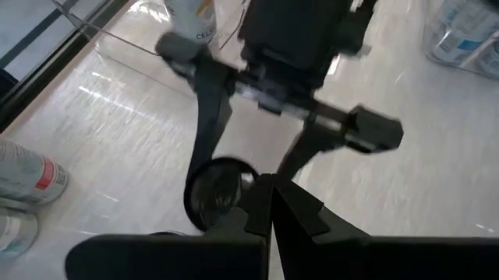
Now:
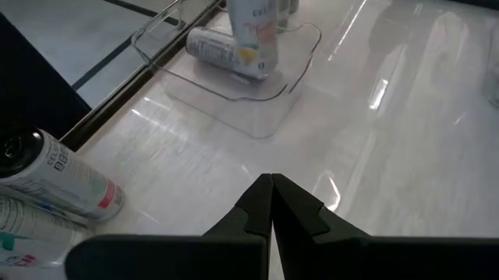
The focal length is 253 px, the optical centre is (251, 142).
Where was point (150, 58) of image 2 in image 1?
[81, 19]
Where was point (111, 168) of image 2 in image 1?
[50, 146]
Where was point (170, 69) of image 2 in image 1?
[107, 33]
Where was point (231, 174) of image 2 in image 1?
[183, 142]
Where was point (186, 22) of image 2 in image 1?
out of view
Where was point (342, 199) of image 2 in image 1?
hidden
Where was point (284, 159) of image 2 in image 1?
[238, 122]
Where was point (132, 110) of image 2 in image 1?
[67, 82]
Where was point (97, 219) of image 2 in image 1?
[38, 202]
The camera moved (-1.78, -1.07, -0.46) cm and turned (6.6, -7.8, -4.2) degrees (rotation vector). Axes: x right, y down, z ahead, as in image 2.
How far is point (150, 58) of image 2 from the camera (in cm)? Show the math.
Same point in image 1: (81, 19)
Lens distortion: small
With the camera's turn undone = (81, 19) rotated by (-6.6, 7.8, 4.2) degrees = (141, 51)
Disparity in x = 141 - 150 = -9 px, too small to triangulate
Estimated depth ≈ 46.1 cm
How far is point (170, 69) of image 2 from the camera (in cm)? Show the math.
Same point in image 1: (107, 33)
Lens distortion: small
With the camera's turn undone = (107, 33) rotated by (-6.6, 7.8, 4.2) degrees = (161, 64)
Disparity in x = 161 - 170 = -9 px, too small to triangulate
Estimated depth ≈ 48.5 cm
